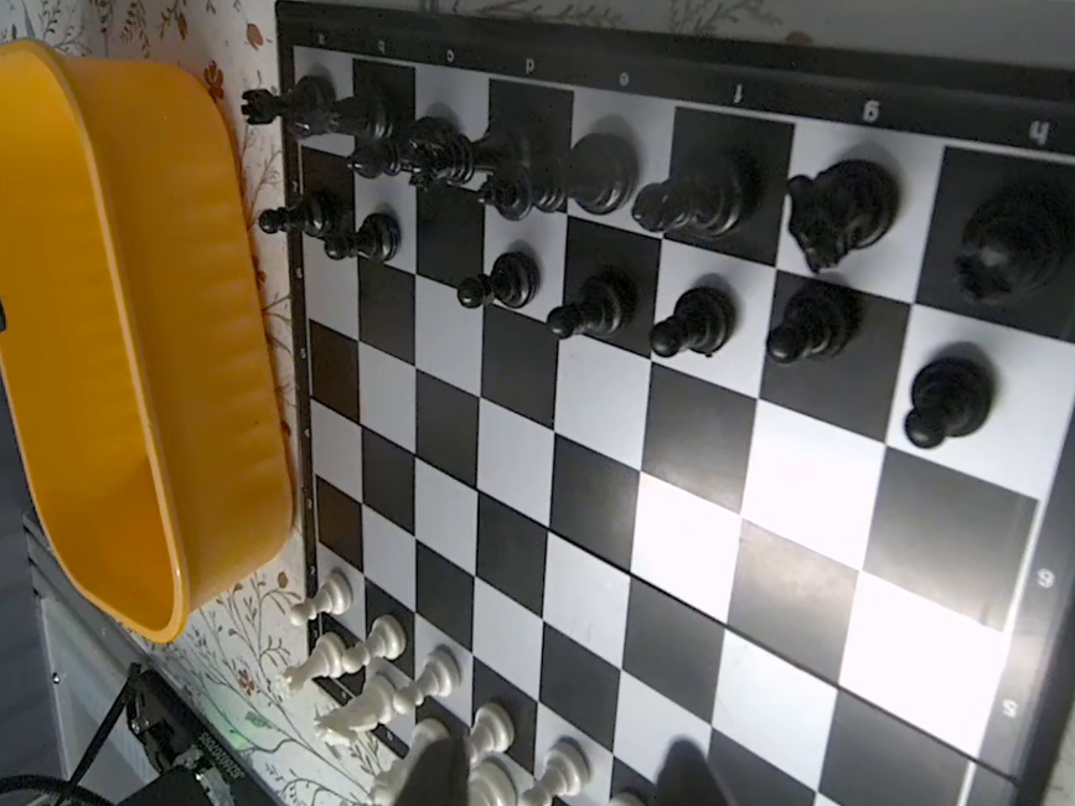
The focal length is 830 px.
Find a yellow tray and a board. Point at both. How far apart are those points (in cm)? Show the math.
Yellow tray: pixel (88, 148), depth: about 30.7 cm
Board: pixel (692, 556), depth: about 23.1 cm
Gap across the image: about 24.1 cm
Depth gap = 30.7 - 23.1 = 7.6 cm
Distance = sqrt(gap across the image^2 + depth gap^2) = sqrt(24.1^2 + 7.6^2) = 25.3 cm
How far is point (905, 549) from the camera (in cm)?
19.1
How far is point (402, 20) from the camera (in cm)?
25.9
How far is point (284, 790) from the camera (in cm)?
47.8
